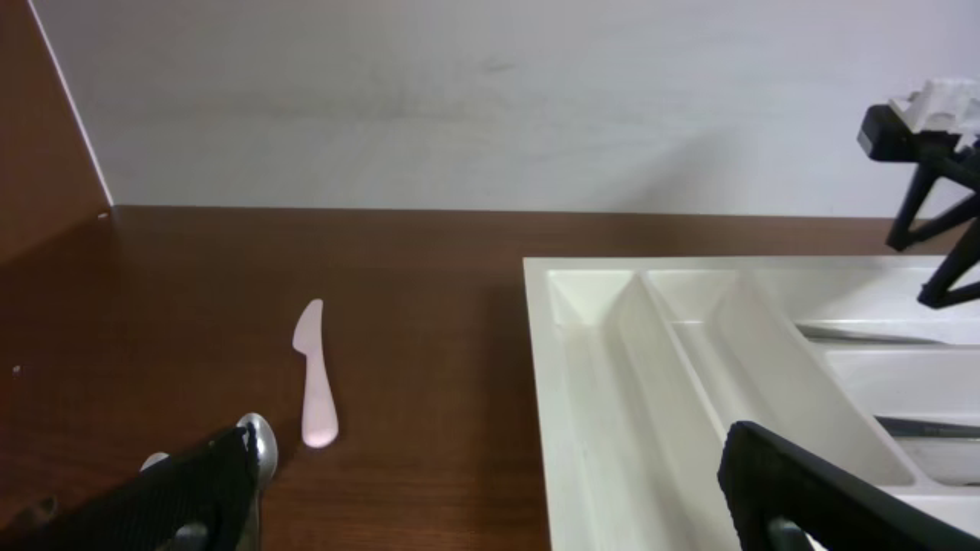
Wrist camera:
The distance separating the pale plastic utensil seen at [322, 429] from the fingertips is 24.3 cm.
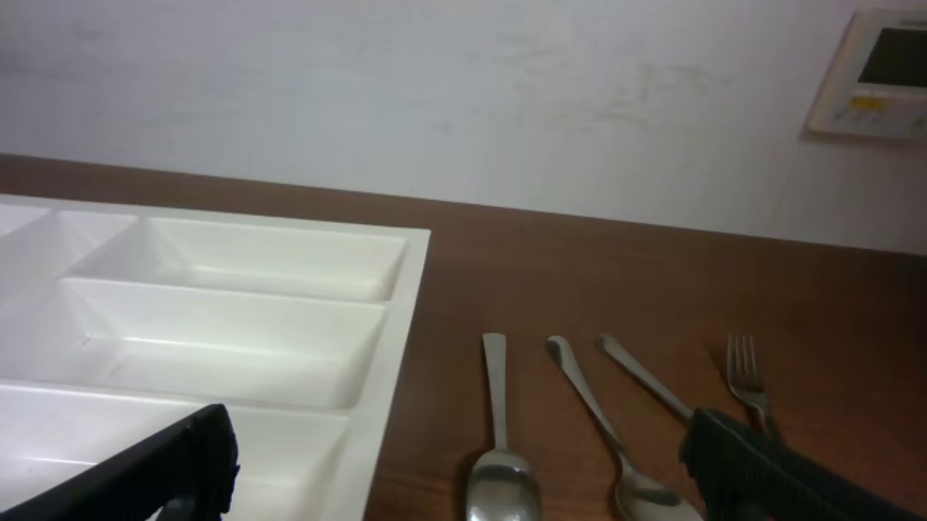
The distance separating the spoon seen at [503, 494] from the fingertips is 19.3 cm.
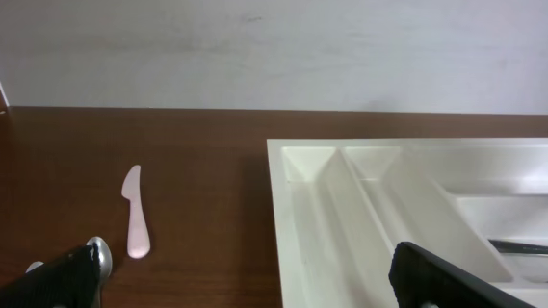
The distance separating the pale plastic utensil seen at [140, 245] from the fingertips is 24.4 cm.
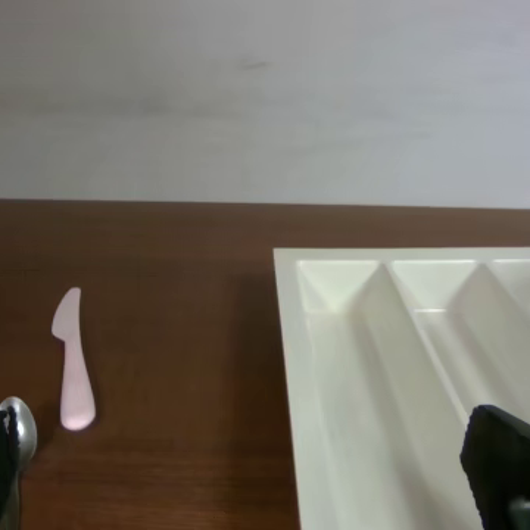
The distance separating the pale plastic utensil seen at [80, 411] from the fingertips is 24.4 cm.
